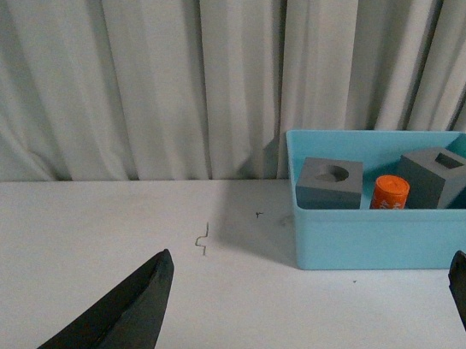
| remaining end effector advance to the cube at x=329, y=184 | 31.7 centimeters |
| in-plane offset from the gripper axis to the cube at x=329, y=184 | right by 6.7 centimeters, then down by 16.1 centimeters |
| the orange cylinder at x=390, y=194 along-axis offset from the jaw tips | 31.1 centimeters |
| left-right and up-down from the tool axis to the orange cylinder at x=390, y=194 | right by 14.8 centimeters, then down by 17.3 centimeters |
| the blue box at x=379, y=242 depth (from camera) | 41.4 centimeters |
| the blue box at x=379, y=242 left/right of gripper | right |
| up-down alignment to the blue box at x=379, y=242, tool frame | down by 20.0 centimeters |
